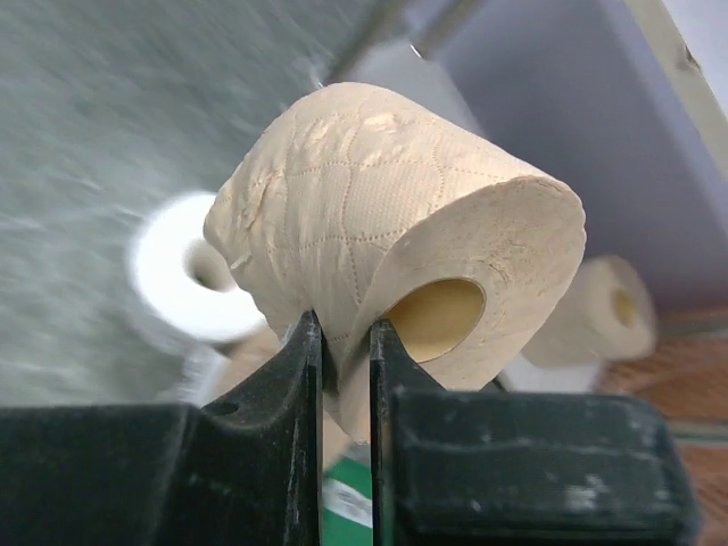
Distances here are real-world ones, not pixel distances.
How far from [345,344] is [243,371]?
21.2cm

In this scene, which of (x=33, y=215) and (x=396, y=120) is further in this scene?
(x=33, y=215)

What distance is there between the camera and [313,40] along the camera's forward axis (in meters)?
0.561

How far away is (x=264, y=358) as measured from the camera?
12.25 inches

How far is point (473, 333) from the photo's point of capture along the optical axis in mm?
167

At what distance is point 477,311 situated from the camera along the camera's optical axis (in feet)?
0.528

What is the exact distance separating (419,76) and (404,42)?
0.153 feet

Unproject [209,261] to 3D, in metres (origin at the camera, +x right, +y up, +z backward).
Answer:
(-0.118, 0.006, -0.325)

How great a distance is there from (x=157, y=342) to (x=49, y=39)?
0.296 metres

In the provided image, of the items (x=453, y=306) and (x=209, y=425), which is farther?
(x=453, y=306)

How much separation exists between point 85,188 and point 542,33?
55.6 centimetres

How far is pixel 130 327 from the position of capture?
1.251 ft

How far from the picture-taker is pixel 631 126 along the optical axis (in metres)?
0.559

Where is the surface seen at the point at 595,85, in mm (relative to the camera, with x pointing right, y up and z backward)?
(283, 233, -562)

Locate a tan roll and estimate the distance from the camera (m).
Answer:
[388, 239], 0.118 m

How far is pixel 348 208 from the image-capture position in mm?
128

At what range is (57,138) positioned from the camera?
0.387 meters

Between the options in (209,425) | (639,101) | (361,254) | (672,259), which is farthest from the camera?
(672,259)
